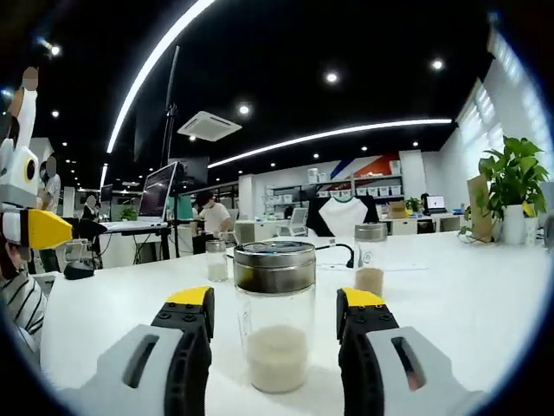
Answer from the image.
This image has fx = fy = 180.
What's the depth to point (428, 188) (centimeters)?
Estimated at 365.4 cm.
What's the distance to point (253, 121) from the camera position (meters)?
Somewhere near 3.516 m.
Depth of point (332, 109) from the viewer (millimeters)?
Maybe 3083 mm.
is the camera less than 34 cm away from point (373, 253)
Yes.
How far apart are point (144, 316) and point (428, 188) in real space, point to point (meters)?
I'd say 5.615 m.
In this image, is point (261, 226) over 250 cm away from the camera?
Yes.
